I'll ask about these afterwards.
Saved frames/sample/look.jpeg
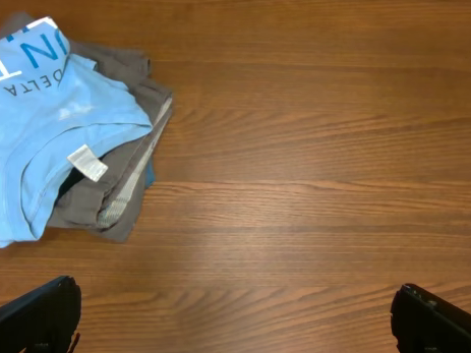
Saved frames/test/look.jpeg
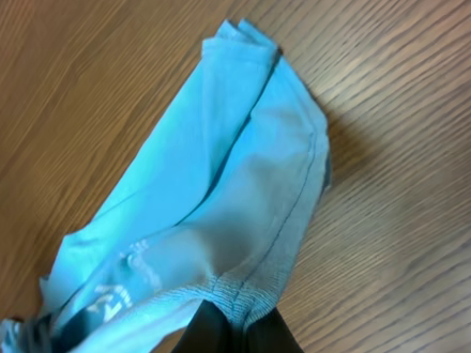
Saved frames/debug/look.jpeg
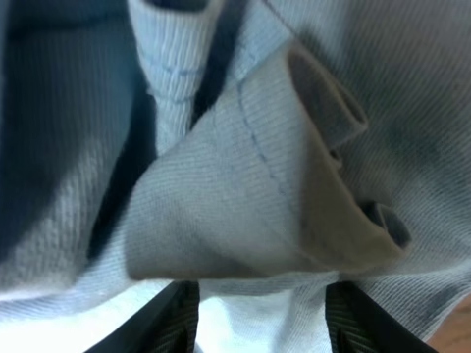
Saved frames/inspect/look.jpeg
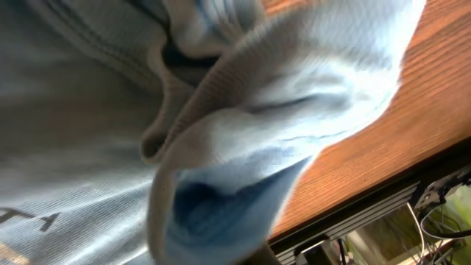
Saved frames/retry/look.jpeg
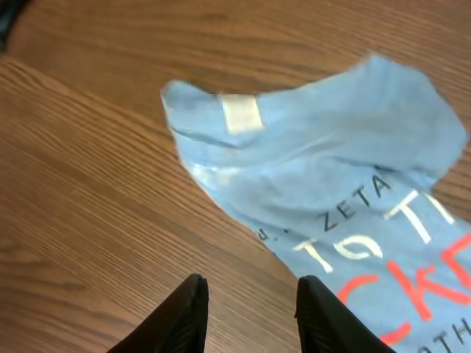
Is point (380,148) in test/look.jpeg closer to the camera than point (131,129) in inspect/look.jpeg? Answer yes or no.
no
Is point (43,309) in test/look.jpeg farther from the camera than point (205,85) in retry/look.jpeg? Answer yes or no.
yes
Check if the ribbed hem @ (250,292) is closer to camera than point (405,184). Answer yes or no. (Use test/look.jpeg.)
yes
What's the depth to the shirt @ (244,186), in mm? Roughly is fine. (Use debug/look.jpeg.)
61
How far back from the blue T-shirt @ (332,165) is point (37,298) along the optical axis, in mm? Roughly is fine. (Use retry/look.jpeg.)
84
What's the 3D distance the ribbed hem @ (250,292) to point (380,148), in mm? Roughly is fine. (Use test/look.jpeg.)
242
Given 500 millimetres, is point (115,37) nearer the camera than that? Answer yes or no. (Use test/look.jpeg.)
yes
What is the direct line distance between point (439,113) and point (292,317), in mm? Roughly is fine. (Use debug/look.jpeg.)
73
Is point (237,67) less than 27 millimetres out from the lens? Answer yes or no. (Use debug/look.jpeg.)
no
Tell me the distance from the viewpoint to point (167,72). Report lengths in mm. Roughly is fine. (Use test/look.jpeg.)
363
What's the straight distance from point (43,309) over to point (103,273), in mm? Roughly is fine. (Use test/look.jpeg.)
146
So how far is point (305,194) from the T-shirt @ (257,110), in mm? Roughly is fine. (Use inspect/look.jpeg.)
184
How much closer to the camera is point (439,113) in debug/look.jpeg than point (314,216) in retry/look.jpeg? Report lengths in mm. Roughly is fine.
168
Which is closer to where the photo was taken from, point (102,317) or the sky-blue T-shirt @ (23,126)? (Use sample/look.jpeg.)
sky-blue T-shirt @ (23,126)
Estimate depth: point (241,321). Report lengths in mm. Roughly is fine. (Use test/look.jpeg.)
72
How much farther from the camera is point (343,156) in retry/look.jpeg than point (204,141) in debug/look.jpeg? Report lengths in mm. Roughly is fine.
160
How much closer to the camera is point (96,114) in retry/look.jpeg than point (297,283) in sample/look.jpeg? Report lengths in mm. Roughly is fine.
183
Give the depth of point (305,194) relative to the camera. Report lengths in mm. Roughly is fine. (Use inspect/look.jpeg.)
244
